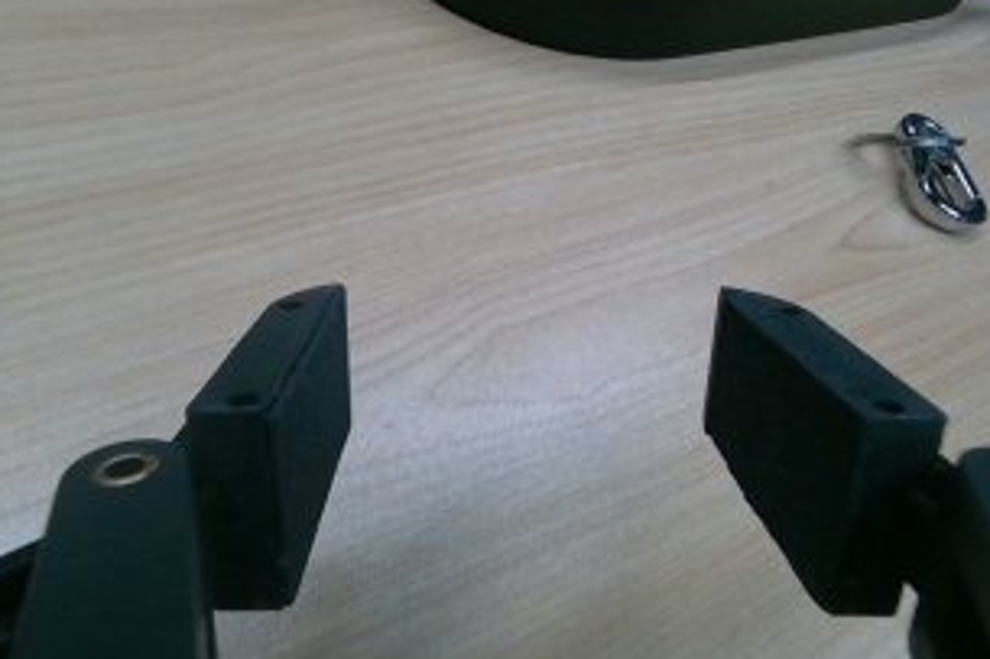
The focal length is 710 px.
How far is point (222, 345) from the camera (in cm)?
14.2
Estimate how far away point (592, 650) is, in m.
0.11
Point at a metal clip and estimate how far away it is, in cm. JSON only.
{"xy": [942, 199], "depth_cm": 20.1}
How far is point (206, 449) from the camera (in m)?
0.07
